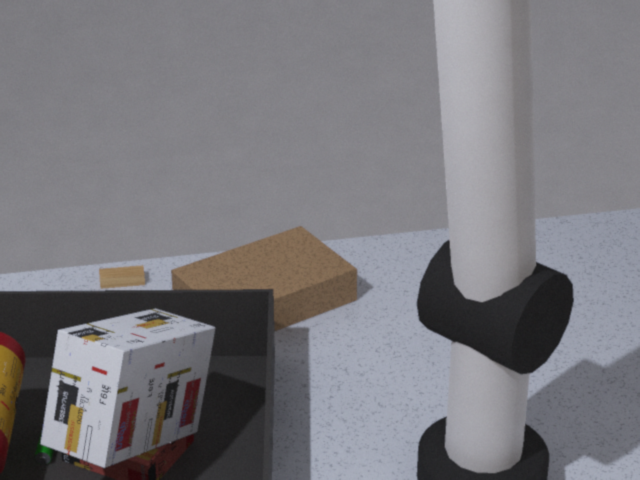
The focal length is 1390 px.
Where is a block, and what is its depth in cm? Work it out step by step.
Location: (121, 277)
Opposite edges: (99, 278), (143, 275)
Span in the image = sqrt((143 - 99)**2 + (278 - 275)**2) = 44 px
Actual span ~ 4.4 cm
Distance from the camera = focal length * actual span / span in the image = 1390 * 4.4 / 44 = 139.0 cm
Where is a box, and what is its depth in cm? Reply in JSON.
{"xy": [126, 385], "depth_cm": 104.5}
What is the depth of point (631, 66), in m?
3.63
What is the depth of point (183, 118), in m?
3.37
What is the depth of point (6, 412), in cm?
111.0
